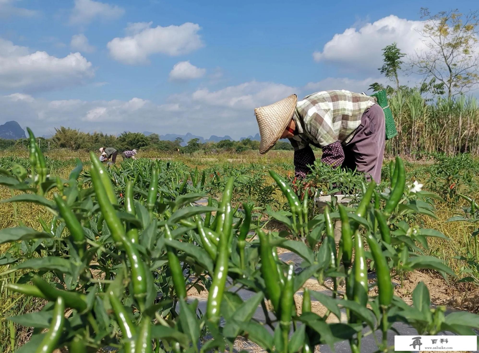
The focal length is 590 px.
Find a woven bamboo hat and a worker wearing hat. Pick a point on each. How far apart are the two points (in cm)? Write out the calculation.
Woven bamboo hat: pixel (274, 121), depth ≈ 336.0 cm
Worker wearing hat: pixel (327, 130), depth ≈ 332.5 cm
Offset across the image ≈ 30.5 cm
Depth offset = 336.0 - 332.5 = 3.5 cm
Total distance = √(offset across the image² + depth offset²) = √(30.5² + 3.5²) = 30.7 cm
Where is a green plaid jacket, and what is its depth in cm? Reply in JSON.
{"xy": [328, 118], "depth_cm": 339.2}
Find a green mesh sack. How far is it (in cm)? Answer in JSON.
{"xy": [386, 114], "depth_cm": 395.7}
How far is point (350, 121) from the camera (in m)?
3.559
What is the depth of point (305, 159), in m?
3.628
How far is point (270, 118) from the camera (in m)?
3.370
